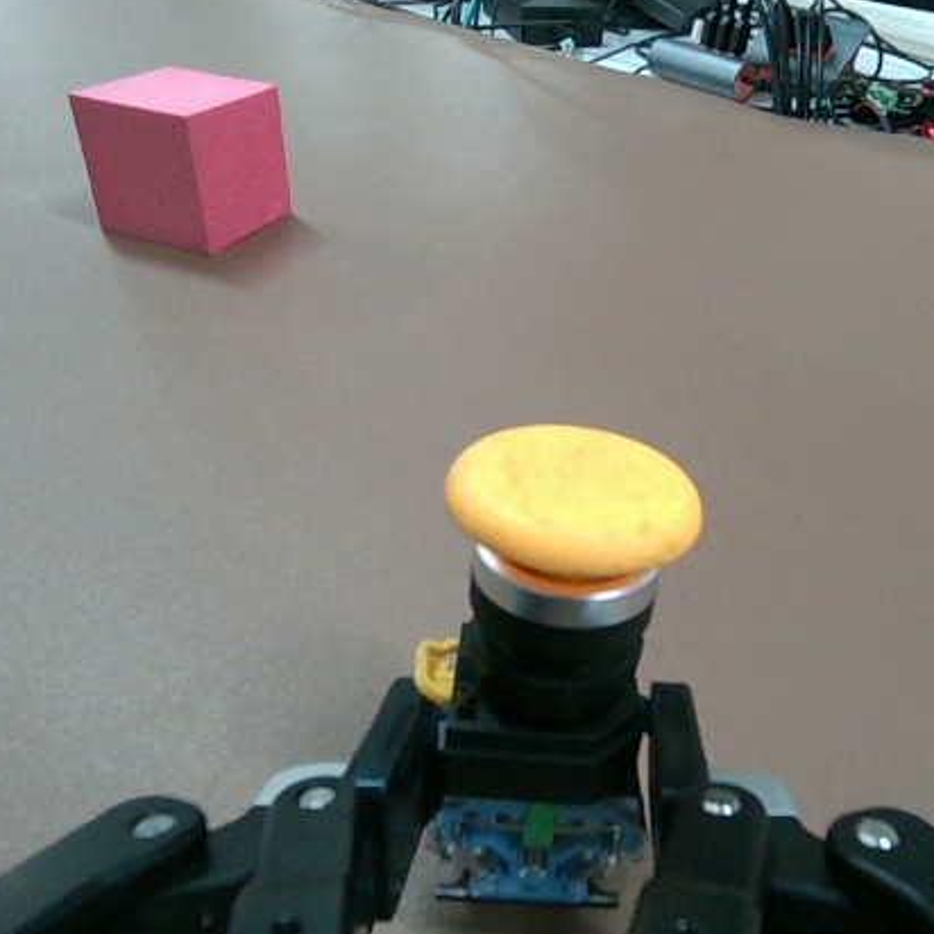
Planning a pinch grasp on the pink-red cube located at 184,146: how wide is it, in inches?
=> 3.2 in
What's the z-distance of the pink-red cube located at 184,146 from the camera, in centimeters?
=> 34.7 cm
